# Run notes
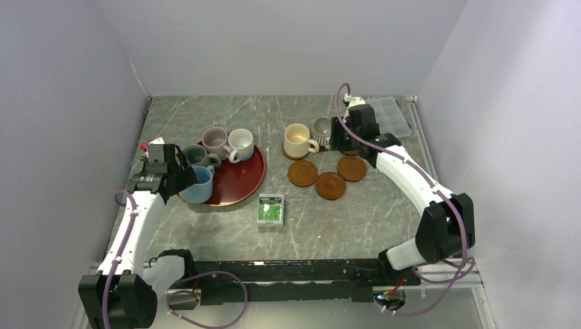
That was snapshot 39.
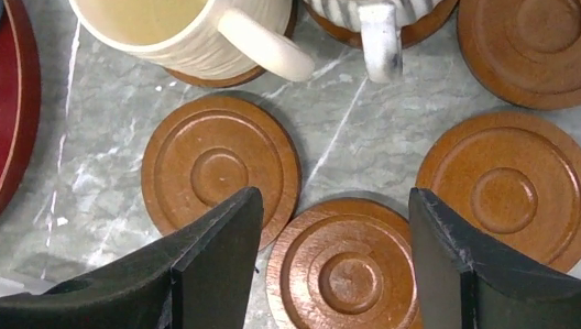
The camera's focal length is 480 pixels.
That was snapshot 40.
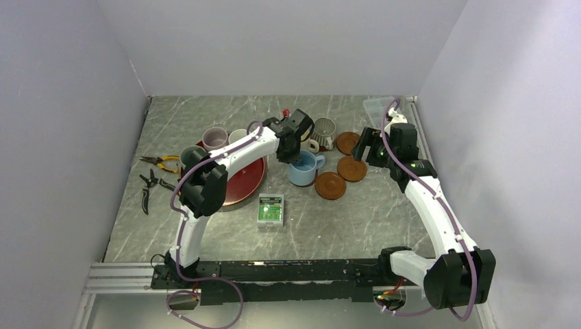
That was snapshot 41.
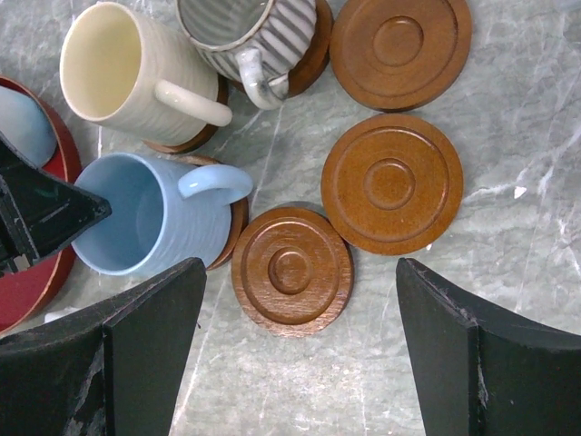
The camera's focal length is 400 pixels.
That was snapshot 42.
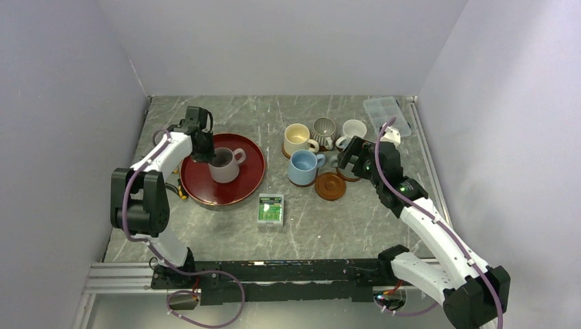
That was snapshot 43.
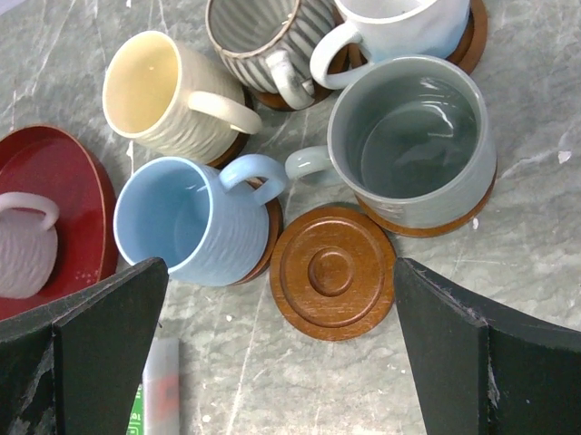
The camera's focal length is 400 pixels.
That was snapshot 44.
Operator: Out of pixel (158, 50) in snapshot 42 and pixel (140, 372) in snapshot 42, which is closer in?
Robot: Pixel (140, 372) in snapshot 42 is nearer the lens.
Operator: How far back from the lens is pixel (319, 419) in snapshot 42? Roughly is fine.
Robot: Roughly 330 millimeters.
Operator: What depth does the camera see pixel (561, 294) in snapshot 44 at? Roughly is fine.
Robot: Approximately 264 millimeters.
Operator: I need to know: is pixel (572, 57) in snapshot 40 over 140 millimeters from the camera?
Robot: Yes
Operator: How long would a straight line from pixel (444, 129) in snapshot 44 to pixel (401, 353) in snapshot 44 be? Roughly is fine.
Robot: It comes to 175 millimeters.
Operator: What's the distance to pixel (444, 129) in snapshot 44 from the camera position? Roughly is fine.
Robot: It's roughly 297 millimeters from the lens.
